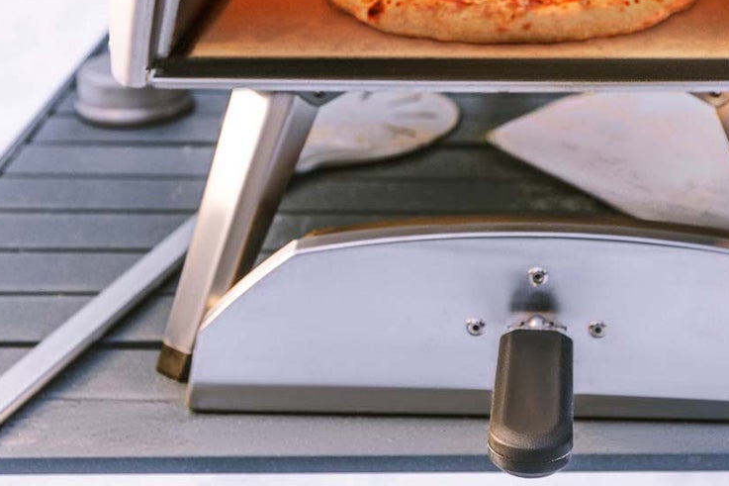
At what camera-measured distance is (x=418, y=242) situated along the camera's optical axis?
1.01m

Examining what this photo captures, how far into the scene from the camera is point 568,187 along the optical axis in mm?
1420

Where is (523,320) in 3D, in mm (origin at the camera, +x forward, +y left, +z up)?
(1022, -127, -62)

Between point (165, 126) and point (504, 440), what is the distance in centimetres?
97

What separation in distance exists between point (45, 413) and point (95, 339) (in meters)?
0.11

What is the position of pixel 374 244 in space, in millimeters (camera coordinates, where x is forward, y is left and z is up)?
(1016, -8, -1)

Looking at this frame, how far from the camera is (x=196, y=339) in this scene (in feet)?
3.60

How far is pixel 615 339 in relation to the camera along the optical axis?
3.39 feet

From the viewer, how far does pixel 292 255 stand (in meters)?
1.03

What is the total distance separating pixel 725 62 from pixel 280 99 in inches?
14.6

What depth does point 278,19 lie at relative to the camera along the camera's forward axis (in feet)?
3.61

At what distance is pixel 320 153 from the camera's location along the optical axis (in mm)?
1529

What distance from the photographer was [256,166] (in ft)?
3.62

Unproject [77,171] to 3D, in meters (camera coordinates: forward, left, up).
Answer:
(1.59, 0.34, 0.09)

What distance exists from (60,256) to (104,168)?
23cm

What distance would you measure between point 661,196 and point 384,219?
11.6 inches

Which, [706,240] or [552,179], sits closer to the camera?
[706,240]

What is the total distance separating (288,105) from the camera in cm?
109

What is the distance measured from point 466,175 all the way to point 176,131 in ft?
1.39
